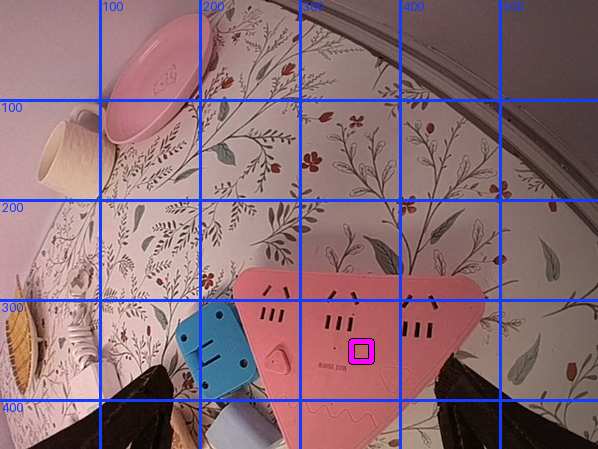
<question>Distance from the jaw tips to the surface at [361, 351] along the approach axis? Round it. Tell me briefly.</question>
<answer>5 cm from the fingertips.</answer>
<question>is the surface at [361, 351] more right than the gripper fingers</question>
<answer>yes</answer>
